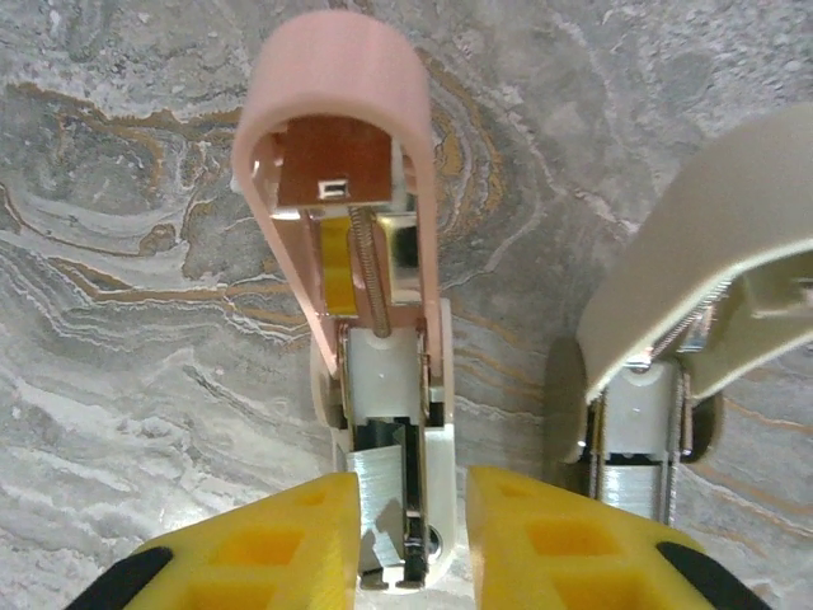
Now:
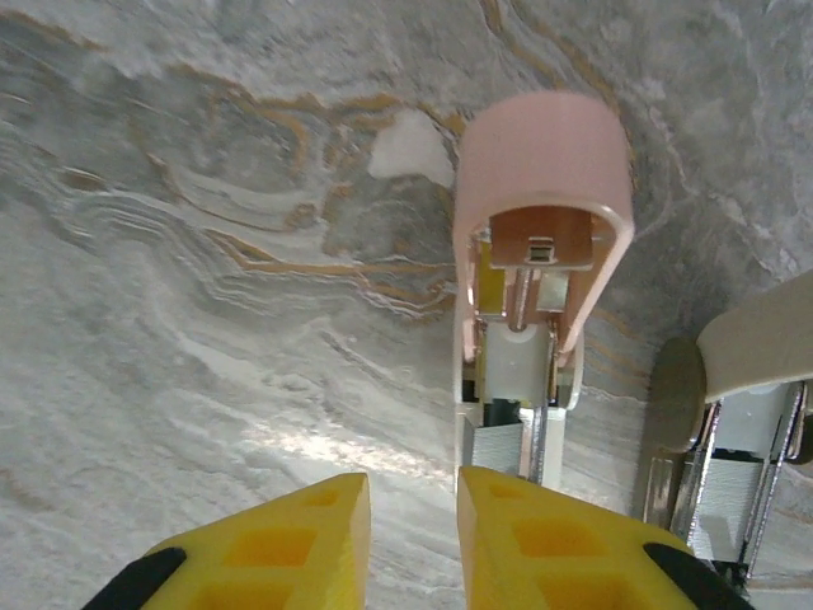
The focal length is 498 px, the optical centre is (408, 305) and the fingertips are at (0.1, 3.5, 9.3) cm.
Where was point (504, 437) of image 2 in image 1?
[381, 463]
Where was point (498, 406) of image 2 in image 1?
[374, 427]
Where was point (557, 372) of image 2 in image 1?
[430, 380]
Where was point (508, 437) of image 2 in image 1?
[386, 462]
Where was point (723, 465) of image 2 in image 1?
[620, 472]
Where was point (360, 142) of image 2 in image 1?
[220, 158]
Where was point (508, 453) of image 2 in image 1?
[388, 481]
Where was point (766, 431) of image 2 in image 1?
[658, 428]
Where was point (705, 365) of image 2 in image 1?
[583, 353]
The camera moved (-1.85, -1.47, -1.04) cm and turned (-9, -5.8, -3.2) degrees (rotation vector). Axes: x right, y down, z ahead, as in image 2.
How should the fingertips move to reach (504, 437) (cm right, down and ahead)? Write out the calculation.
Same point in image 1: (381, 463)
Lens distortion: small
Without the rotation = (381, 463) rotated by (9, 5.8, 3.2) degrees = (425, 380)
Shift in x = 425 - 504 = -79 px
Pixels from centre = 425 - 408 = 17 px
Depth = (focal length · move right - pixels from centre · move ahead) / shift = (498 · (-1.85) - 17 · (-1.04)) / (-79) = (-921.3 - (-17.68)) / (-79) = -903.62 / (-79) = 11.4 cm
Right of the camera = (x - centre x) · depth / focal length = (504 - 408) · 11.4 / 498 = 2.2 cm
Down from the camera = (y - centre y) · depth / focal length = (437 - 305) · 11.4 / 498 = 3.0 cm
Offset = (right, down, depth) - fingertips = (2.2, 3.0, 11.4) - (0.1, 3.5, 9.3) = (2.1, -0.5, 2.1) cm
Is that point where the fingertips would close? no
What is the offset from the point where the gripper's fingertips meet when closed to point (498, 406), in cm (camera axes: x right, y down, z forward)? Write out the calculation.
Same point in image 1: (374, 427)
Lens distortion: small
Without the rotation = (374, 427) rotated by (9, 5.8, 3.2) degrees = (420, 346)
Shift in x = 420 - 498 = -78 px
Pixels from centre = 420 - 408 = 12 px
Depth = (focal length · move right - pixels from centre · move ahead) / shift = (498 · (-1.85) - 12 · (-1.04)) / (-78) = (-921.3 - (-12.48)) / (-78) = -908.82 / (-78) = 11.7 cm
Right of the camera = (x - centre x) · depth / focal length = (498 - 408) · 11.7 / 498 = 2.1 cm
Down from the camera = (y - centre y) · depth / focal length = (406 - 305) · 11.7 / 498 = 2.4 cm
Offset = (right, down, depth) - fingertips = (2.1, 2.4, 11.7) - (0.1, 3.5, 9.3) = (2.0, -1.1, 2.4) cm
Is that point where the fingertips would close? no
